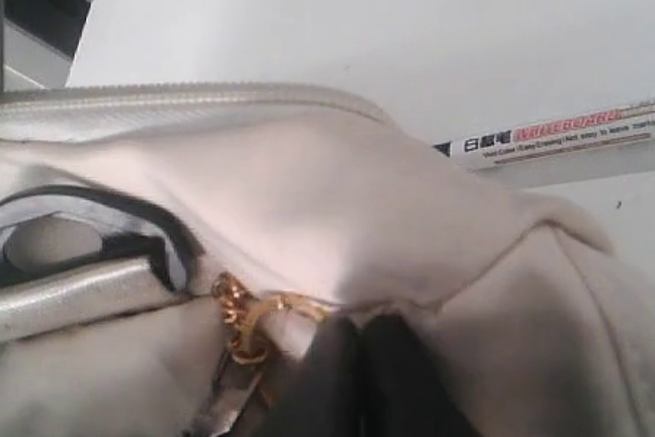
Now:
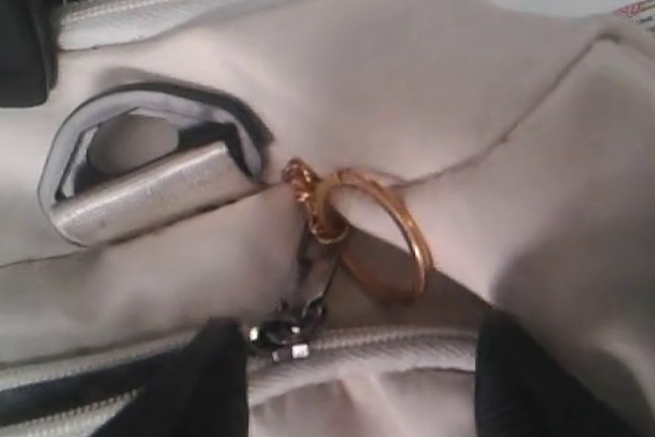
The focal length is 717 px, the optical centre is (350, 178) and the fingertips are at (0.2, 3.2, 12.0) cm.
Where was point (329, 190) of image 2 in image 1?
[262, 312]
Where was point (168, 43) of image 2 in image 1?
[100, 152]
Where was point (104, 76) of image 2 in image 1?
[31, 172]
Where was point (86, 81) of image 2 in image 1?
[13, 173]
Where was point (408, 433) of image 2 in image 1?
out of view
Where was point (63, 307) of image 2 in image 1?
out of view
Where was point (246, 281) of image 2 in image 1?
[154, 396]
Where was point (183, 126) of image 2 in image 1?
[108, 234]
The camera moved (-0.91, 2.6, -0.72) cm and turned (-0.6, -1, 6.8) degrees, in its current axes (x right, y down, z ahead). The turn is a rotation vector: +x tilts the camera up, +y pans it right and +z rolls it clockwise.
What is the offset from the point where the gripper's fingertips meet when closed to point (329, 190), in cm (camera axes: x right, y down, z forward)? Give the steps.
In image 1: (262, 312)
Lens distortion: small
With the camera's turn undone = (262, 312) rotated by (0.6, 1, -6.8) degrees = (291, 313)
Disparity in y = 313 - 190 = 123 px
Pixels from centre = 313 - 178 = 135 px
Depth = (focal length · move down - pixels from centre · move ahead) / disparity = (717 · 2.6 - 135 · (-0.72)) / 123 = (1864.2 - (-97.2)) / 123 = 1961.4 / 123 = 15.9 cm
Right of the camera = (x - centre x) · depth / focal length = (329 - 350) · 15.9 / 717 = -0.5 cm
Down from the camera = (y - centre y) · depth / focal length = (190 - 178) · 15.9 / 717 = 0.3 cm
Offset = (right, down, depth) - fingertips = (-0.5, 0.3, 15.9) - (0.2, 3.2, 12.0) = (-0.7, -2.9, 3.9) cm
Would the fingertips close on that exact spot? no
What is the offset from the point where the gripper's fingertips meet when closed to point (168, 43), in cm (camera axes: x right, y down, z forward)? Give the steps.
In image 1: (100, 152)
Lens distortion: small
With the camera's turn undone = (100, 152) rotated by (0.6, 1, -6.8) degrees = (112, 174)
Disparity in y = 174 - 43 = 131 px
Pixels from centre = 174 - 178 = -4 px
Depth = (focal length · move down - pixels from centre · move ahead) / disparity = (717 · 2.6 - (-4) · (-0.72)) / 131 = (1864.2 - 2.88) / 131 = 1861.32 / 131 = 14.2 cm
Right of the camera = (x - centre x) · depth / focal length = (168 - 350) · 14.2 / 717 = -3.6 cm
Down from the camera = (y - centre y) · depth / focal length = (43 - 178) · 14.2 / 717 = -2.7 cm
Offset = (right, down, depth) - fingertips = (-3.6, -2.7, 14.2) - (0.2, 3.2, 12.0) = (-3.8, -5.9, 2.2) cm
Would the fingertips close on that exact spot? no
